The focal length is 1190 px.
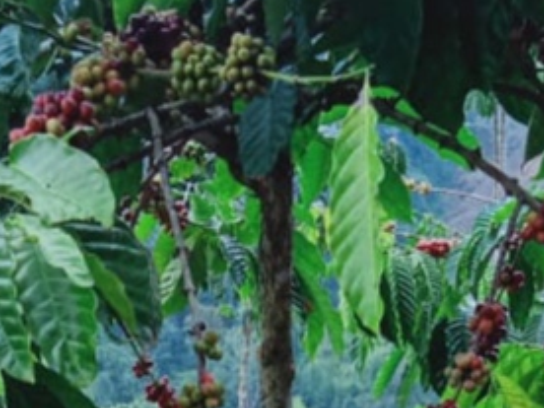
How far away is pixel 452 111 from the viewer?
898mm

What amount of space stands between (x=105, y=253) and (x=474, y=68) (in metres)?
0.32

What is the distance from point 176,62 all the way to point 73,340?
11.7 inches

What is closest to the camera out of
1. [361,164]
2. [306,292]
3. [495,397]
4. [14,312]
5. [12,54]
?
[14,312]

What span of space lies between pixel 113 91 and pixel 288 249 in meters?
0.26

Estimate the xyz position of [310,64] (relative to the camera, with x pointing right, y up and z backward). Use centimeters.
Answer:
(3, 11, -92)

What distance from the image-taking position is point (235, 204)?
105 inches

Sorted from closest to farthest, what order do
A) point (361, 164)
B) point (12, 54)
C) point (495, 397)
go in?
1. point (361, 164)
2. point (12, 54)
3. point (495, 397)

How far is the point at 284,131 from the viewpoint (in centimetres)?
89

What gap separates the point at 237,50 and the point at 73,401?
273 mm

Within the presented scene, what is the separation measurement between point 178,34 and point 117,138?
0.53 feet

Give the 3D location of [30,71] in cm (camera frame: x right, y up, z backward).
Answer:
(-18, 10, -90)

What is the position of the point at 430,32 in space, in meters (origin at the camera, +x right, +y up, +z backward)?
(0.12, 0.12, -0.89)

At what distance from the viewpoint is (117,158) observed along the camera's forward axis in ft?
3.31

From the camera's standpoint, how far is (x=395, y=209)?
145 centimetres

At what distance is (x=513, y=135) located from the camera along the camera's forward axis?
14.0 m

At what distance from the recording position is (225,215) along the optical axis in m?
1.93

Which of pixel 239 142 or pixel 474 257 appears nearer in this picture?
pixel 239 142

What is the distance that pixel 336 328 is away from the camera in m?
1.63

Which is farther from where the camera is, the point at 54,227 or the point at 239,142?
the point at 239,142

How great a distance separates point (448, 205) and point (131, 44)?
1945 cm

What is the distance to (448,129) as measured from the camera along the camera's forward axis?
91cm

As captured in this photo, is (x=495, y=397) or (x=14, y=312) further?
(x=495, y=397)
